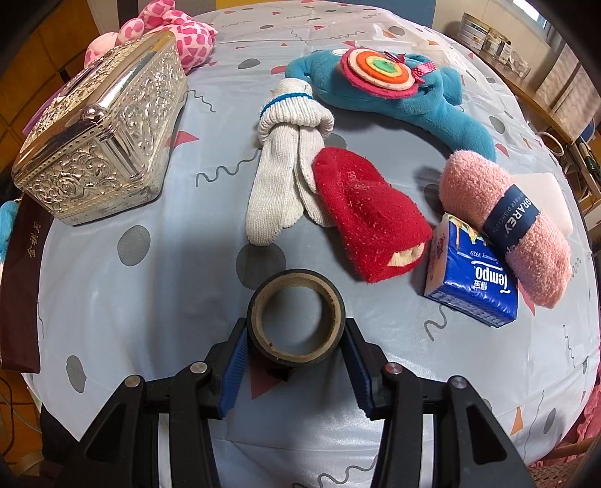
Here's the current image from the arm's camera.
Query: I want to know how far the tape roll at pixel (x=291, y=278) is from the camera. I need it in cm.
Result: Maybe 11.9 centimeters.
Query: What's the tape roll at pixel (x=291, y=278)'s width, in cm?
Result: Probably around 4.9 centimeters.
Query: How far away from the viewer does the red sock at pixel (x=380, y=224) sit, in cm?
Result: Close to 10.8 centimeters.
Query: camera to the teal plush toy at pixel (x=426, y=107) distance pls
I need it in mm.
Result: The depth is 139 millimeters.
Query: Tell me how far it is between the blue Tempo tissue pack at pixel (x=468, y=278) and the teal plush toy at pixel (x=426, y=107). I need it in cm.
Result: I'd say 14.6 centimeters.
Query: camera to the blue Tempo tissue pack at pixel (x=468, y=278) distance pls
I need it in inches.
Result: It's about 4.1 inches away.
